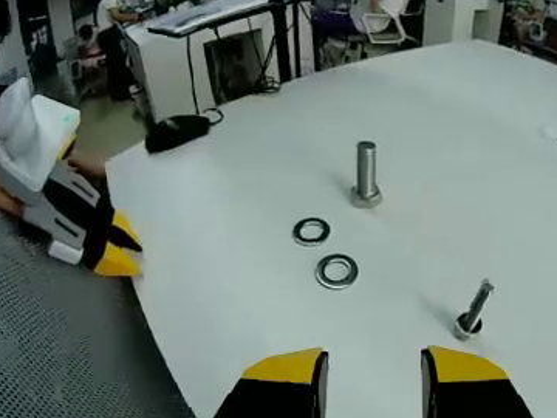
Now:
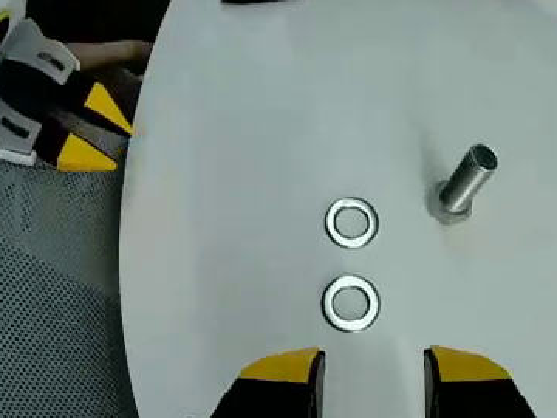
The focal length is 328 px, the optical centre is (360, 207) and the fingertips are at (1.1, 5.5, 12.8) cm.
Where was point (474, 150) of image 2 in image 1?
[359, 147]
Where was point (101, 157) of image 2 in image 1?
[131, 259]
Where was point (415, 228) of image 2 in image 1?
[352, 218]
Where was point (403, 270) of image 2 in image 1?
[360, 244]
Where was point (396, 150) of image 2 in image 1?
[317, 186]
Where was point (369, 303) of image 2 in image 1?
[349, 268]
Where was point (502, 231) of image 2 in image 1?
[409, 197]
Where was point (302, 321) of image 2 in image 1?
[305, 299]
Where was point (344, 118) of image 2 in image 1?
[274, 184]
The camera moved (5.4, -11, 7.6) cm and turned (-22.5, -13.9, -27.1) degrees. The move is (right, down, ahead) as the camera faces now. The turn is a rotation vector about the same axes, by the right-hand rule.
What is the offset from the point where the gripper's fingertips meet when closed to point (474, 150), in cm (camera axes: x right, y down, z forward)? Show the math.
In image 1: (359, 147)
Lens distortion: small
Corrected for the turn = (359, 147) rotated by (22.5, 13.9, 27.1) degrees = (514, 23)
Shift in y = 23 - 150 = -127 px
Pixels from centre = 23 - 207 = -184 px
Depth = (focal length × move down - pixels from centre × move ahead) / shift = (328 × (-11) - (-184) × 7.6) / (-127) = (-3608 - (-1398.4)) / (-127) = -2209.6 / (-127) = 17.4 cm
Right of the camera ≈ 6.3 cm
Down from the camera ≈ -3.2 cm
Offset = (right, down, depth) - fingertips = (6.3, -3.2, 17.4) - (1.1, 5.5, 12.8) = (5.2, -8.7, 4.6) cm
Between the fingers? no
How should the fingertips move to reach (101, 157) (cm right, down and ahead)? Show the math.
In image 1: (131, 259)
Lens distortion: too large to triangulate
Depth by eye ≈ 17.1 cm
Right of the camera ≈ -17.9 cm
Down from the camera ≈ -3.4 cm
Offset = (right, down, depth) - fingertips = (-17.9, -3.4, 17.1) - (1.1, 5.5, 12.8) = (-19.0, -8.9, 4.3) cm
Between the fingers? no
